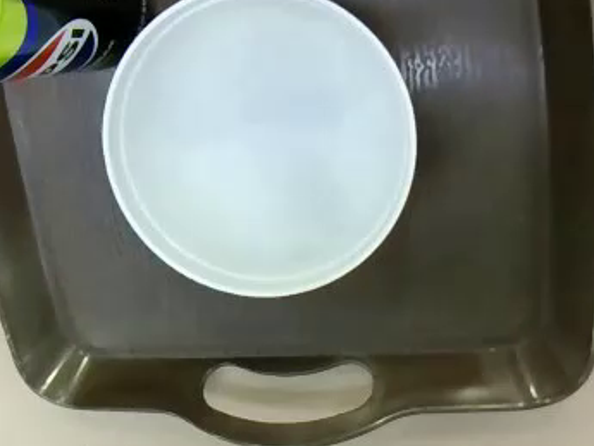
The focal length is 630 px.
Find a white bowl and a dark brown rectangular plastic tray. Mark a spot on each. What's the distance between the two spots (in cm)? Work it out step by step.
White bowl: pixel (259, 130), depth ≈ 25.8 cm
Dark brown rectangular plastic tray: pixel (470, 314), depth ≈ 27.5 cm
Gap across the image ≈ 12.4 cm
Depth gap = 27.5 - 25.8 = 1.7 cm
Total distance = sqrt(gap across the image^2 + depth gap^2) = sqrt(12.4^2 + 1.7^2) = 12.5 cm
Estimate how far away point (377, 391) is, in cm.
28.4
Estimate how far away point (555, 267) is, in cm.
25.5
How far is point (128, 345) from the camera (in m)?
0.323
